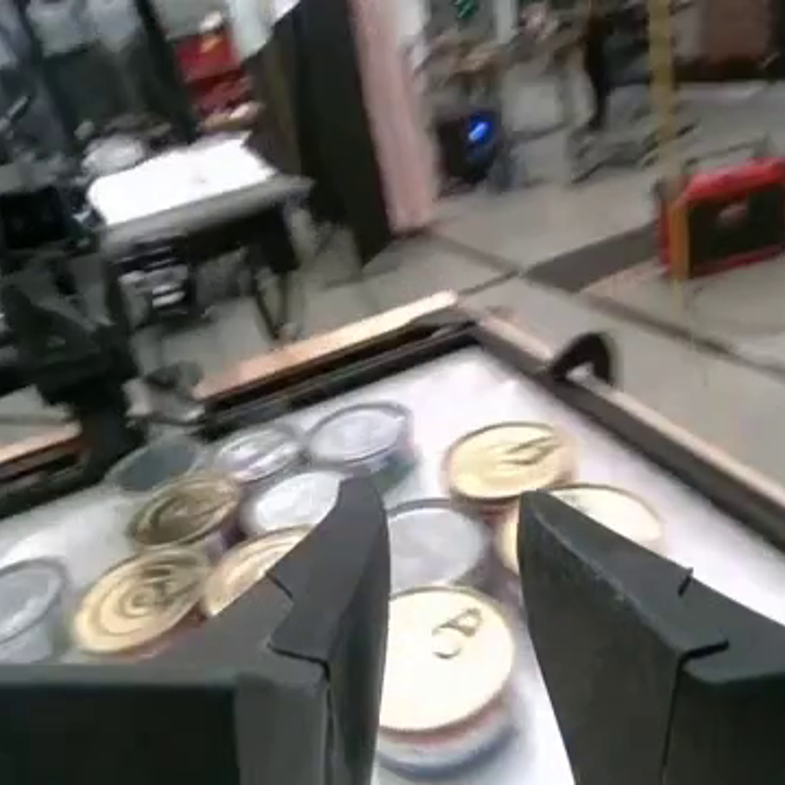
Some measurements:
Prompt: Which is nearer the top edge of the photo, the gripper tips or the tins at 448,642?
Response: the gripper tips

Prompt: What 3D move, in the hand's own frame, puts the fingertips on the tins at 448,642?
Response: right 1.9 cm, down 18.0 cm, forward 18.6 cm

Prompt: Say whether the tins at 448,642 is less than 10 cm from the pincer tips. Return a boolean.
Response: false

